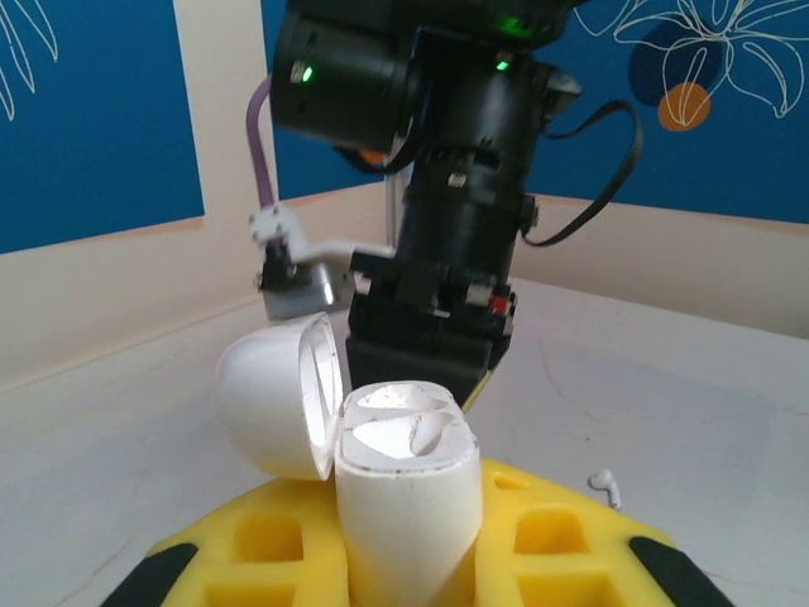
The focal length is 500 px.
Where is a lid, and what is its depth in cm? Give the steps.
Pixel: (279, 373)
Edges: (273, 326), (290, 477)
Span in the image = sqrt((290 - 273)^2 + (477 - 326)^2) = 152 px
Physical span ≈ 2.1 cm
Depth = focal length * physical span / span in the image = 500 * 2.1 / 152 = 6.9 cm
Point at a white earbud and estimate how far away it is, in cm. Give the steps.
Pixel: (602, 481)
Edges: (597, 475), (621, 500)
Span in the image = sqrt((621 - 597)^2 + (500 - 475)^2) = 35 px
Physical span ≈ 2.4 cm
Depth = focal length * physical span / span in the image = 500 * 2.4 / 35 = 34.3 cm
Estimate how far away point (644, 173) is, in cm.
69.8
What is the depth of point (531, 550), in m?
0.07
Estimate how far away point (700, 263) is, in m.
0.69
